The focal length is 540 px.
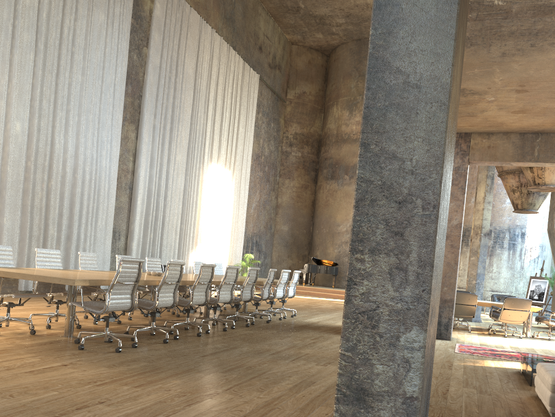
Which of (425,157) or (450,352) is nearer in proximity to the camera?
(425,157)

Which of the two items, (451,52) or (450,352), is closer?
(451,52)

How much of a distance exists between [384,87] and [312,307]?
42.2ft

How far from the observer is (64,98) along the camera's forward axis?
12131 mm

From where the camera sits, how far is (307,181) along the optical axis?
1048 inches

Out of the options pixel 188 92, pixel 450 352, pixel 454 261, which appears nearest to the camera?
pixel 450 352

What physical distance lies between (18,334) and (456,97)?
17.7 feet

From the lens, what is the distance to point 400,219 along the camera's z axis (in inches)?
113

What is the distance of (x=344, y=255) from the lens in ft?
79.9

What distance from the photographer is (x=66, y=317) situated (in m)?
6.33

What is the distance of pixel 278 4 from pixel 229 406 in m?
21.4

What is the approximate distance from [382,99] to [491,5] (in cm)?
344

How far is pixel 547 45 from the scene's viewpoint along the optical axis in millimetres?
6479

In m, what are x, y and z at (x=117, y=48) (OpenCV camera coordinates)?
(-3.97, -3.92, 13.89)

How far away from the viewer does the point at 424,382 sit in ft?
9.64

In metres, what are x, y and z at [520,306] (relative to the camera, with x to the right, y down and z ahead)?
(5.20, 2.10, 11.53)

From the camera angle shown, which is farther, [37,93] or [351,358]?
[37,93]

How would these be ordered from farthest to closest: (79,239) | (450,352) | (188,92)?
1. (188,92)
2. (79,239)
3. (450,352)

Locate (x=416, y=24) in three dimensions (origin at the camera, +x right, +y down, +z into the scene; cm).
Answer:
(73, -95, 298)

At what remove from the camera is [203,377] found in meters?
4.78

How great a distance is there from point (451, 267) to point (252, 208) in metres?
13.8

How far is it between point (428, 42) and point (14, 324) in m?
6.21

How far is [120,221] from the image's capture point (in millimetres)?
14411
